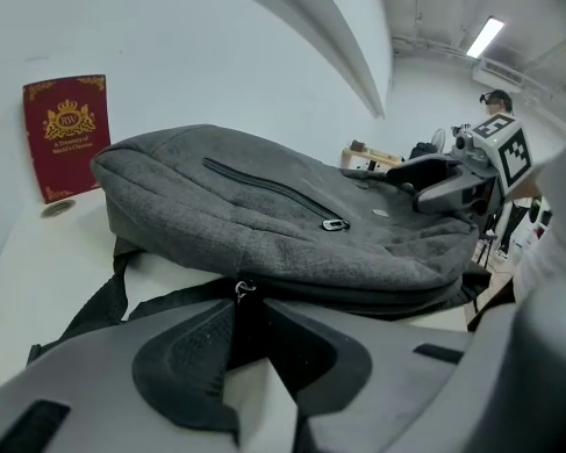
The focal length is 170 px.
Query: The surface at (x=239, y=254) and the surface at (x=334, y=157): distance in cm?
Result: Roughly 162.1 centimetres.
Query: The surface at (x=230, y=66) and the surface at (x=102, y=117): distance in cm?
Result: Roughly 39.5 centimetres.
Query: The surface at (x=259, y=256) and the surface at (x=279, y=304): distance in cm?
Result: Roughly 3.0 centimetres.
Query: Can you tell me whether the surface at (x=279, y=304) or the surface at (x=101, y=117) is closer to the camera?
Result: The surface at (x=279, y=304).
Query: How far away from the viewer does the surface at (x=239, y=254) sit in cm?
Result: Roughly 10.4 centimetres.
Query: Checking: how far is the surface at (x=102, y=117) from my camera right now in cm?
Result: Roughly 18.4 centimetres.
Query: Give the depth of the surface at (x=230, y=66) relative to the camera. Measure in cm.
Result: Roughly 39.1 centimetres.
